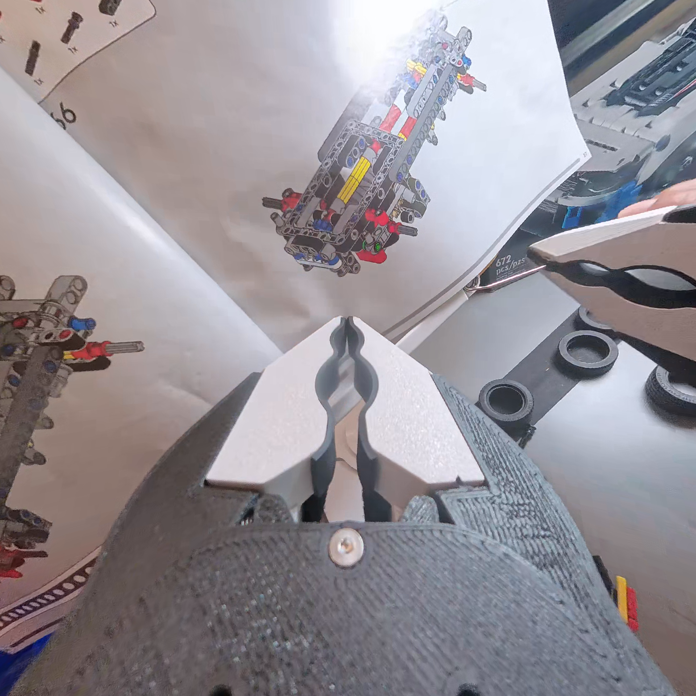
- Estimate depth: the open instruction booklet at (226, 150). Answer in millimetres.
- 110 millimetres
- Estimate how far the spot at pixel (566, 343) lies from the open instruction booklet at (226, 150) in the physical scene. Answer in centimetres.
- 30.6 centimetres
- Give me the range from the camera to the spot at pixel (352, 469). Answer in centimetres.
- 29.8 centimetres
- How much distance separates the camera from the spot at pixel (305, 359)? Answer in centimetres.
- 10.2 centimetres
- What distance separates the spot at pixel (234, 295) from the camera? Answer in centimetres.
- 12.6 centimetres
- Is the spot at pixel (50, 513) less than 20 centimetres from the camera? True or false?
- true
